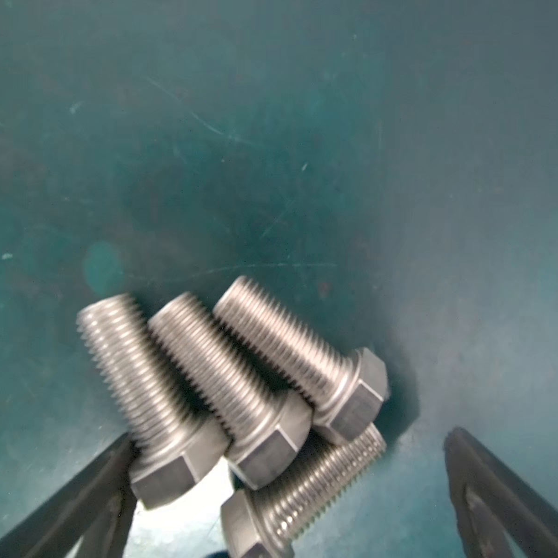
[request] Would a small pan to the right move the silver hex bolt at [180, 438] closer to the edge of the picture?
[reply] yes
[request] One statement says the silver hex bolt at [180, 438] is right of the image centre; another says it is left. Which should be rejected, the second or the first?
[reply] the first
